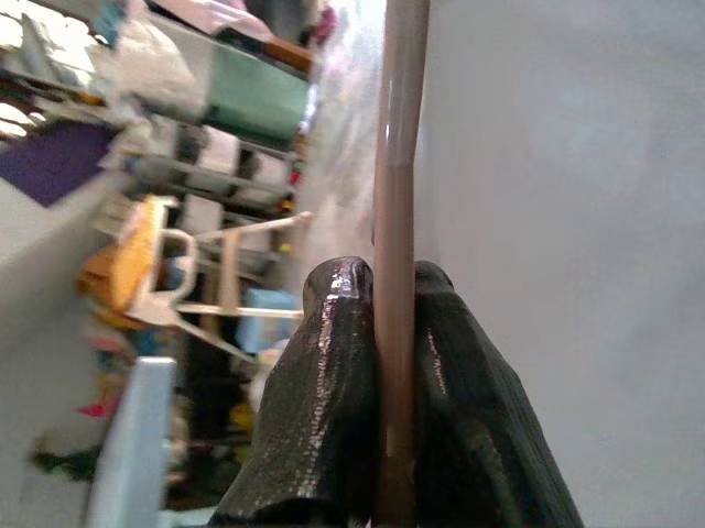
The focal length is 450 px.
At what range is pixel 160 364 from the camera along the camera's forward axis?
620mm

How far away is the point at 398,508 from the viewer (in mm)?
64

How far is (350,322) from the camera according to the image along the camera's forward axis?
0.223ft

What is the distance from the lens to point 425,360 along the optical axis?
0.07 meters

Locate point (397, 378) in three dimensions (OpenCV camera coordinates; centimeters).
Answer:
(0.6, 1.7, 6.5)

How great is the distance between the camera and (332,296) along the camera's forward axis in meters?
0.07

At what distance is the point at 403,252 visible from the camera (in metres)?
0.07

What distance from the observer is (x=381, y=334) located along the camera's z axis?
0.221 feet

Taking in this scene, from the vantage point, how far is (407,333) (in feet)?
0.22

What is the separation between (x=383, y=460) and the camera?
6.3 centimetres
